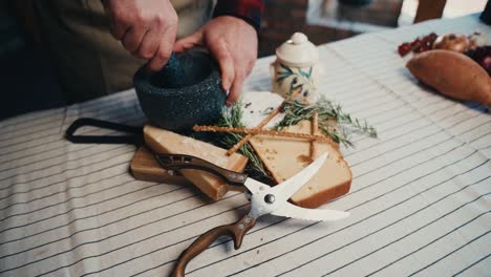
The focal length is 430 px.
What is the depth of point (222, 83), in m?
0.609
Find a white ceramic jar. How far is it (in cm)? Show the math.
Pixel: (296, 68)
Opposite edges: (295, 33), (299, 101)
Apparent size = sqrt((299 - 295)^2 + (101 - 33)^2) = 68 px
Actual size ≈ 10.7 cm
Distance = focal length * actual size / apparent size = 430 * 10.7 / 68 = 67.7 cm
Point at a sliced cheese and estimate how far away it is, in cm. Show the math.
Pixel: (198, 151)
Opposite edges: (144, 128), (240, 171)
Apparent size = sqrt((240 - 144)^2 + (171 - 128)^2) = 105 px
Actual size ≈ 14.4 cm
Distance = focal length * actual size / apparent size = 430 * 14.4 / 105 = 59.0 cm
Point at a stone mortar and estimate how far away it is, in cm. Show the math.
Pixel: (182, 91)
Opposite edges: (140, 101), (220, 84)
Apparent size = sqrt((220 - 140)^2 + (101 - 84)^2) = 82 px
Actual size ≈ 11.4 cm
Distance = focal length * actual size / apparent size = 430 * 11.4 / 82 = 59.8 cm
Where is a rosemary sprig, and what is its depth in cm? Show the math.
Pixel: (325, 119)
Opposite edges: (284, 109), (376, 132)
Apparent size = sqrt((376 - 284)^2 + (132 - 109)^2) = 95 px
Actual size ≈ 14.6 cm
Distance = focal length * actual size / apparent size = 430 * 14.6 / 95 = 66.1 cm
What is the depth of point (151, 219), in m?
0.561
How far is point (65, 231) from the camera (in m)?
0.553
